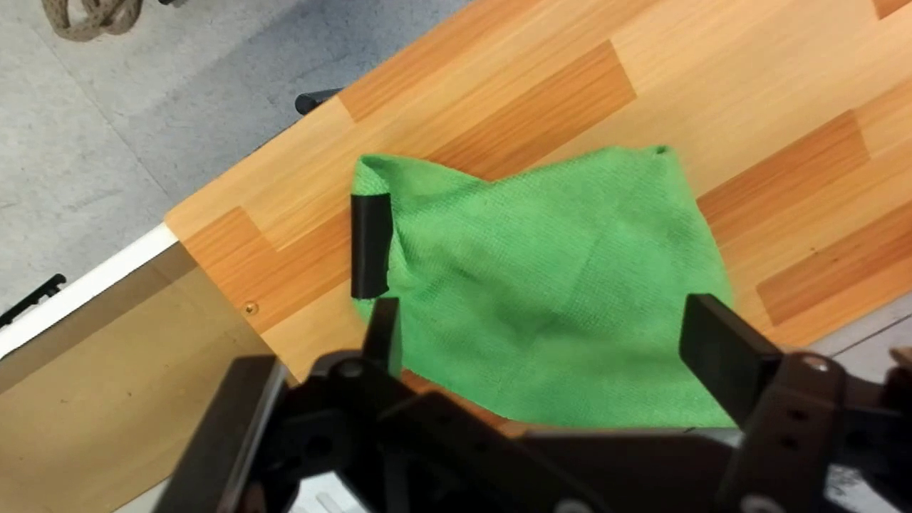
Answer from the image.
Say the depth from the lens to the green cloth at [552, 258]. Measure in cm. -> 22 centimeters.
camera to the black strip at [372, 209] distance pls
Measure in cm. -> 24 centimeters.
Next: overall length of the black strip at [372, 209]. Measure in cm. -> 5 centimeters.
